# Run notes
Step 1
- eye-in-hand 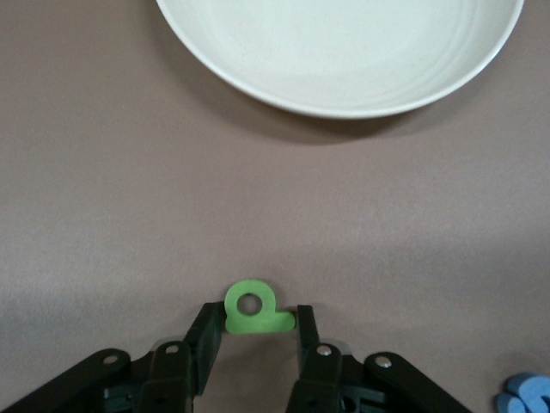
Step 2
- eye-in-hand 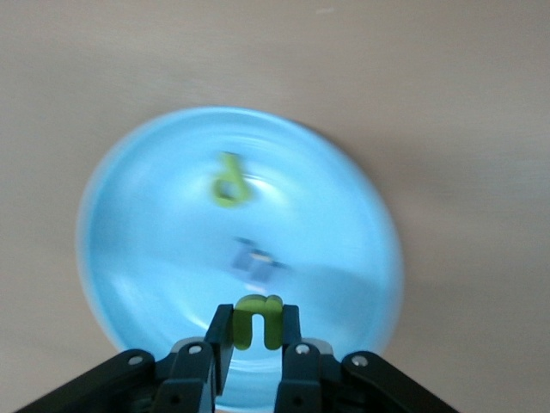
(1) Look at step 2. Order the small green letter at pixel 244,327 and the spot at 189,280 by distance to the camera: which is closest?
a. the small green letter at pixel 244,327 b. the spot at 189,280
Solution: a.
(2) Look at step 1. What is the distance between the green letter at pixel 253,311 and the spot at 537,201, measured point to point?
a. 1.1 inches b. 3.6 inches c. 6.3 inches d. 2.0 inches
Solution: c.
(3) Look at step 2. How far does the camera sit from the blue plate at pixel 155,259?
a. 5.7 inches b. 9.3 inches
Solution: b.
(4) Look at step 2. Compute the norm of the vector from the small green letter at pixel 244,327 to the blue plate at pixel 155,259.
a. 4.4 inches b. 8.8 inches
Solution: a.
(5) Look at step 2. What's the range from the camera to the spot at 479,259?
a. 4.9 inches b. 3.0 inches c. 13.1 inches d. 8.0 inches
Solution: d.
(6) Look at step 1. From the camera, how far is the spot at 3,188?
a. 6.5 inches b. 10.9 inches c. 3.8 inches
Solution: a.
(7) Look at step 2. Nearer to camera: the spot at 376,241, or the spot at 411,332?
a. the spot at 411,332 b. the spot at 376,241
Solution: b.
